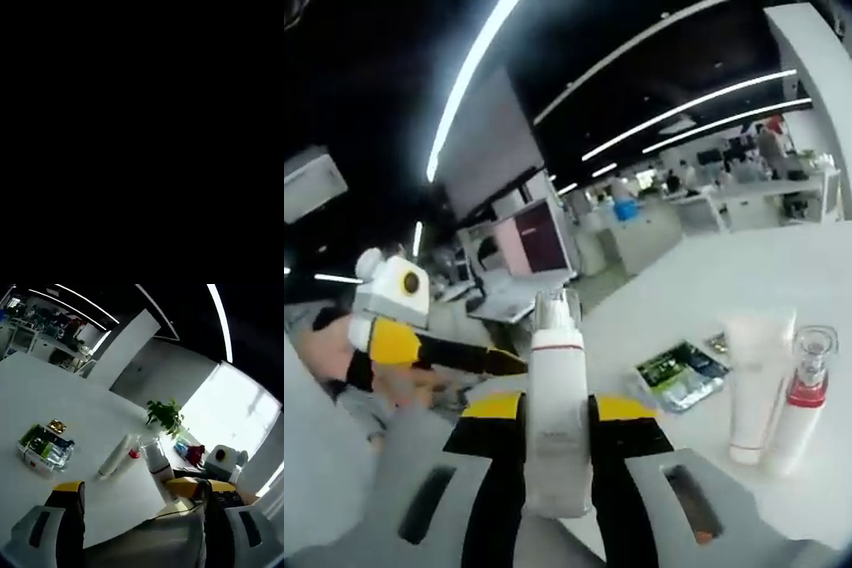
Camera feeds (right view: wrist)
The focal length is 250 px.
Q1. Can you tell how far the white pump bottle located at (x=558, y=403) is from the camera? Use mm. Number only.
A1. 101

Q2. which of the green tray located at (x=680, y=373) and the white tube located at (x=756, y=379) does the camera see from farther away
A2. green tray

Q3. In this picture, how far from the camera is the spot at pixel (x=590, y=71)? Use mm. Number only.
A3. 2183

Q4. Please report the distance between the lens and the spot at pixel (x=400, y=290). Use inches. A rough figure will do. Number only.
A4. 8

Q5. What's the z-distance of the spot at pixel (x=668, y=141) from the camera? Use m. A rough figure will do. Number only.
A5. 4.30

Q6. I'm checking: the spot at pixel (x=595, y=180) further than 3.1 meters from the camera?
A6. Yes.

